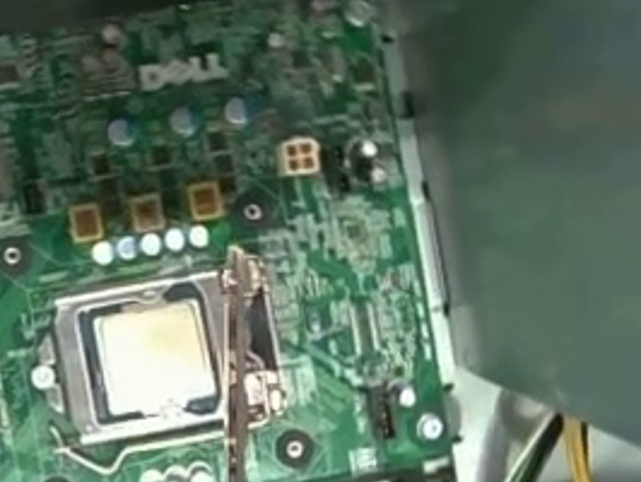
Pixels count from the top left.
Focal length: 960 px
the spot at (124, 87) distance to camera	0.29 m.
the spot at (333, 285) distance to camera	0.30 m.
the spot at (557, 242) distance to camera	0.23 m.
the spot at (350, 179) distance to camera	0.30 m.
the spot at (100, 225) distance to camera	0.28 m.
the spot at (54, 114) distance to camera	0.28 m.
